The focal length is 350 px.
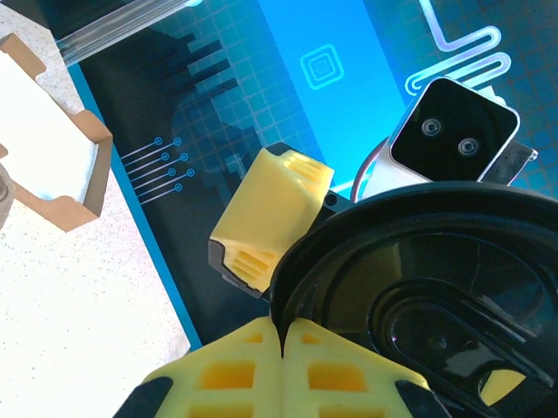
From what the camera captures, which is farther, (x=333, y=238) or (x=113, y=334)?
(x=113, y=334)

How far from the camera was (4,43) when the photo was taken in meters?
0.493

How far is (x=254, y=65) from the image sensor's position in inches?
29.06

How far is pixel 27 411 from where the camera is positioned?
1.195ft

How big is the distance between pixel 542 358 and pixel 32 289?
19.86 inches

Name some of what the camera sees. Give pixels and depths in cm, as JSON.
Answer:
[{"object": "black lid", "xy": [441, 291], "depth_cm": 8.8}]

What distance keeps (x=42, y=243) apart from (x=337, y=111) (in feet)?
1.860

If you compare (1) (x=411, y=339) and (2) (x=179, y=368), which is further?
(1) (x=411, y=339)

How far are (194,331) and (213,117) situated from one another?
1.565 feet

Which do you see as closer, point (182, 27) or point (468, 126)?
point (468, 126)

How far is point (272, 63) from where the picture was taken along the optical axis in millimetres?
734

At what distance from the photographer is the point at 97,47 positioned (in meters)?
0.755

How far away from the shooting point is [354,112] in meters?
0.724

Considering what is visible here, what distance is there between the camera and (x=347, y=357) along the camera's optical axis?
0.071m

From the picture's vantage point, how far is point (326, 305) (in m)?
0.095

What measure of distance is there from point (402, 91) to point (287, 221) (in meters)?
0.707

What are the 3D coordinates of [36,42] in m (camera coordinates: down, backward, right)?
(-0.306, -0.639, -0.444)

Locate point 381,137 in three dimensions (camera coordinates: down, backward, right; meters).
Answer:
(-0.146, -0.722, 0.210)
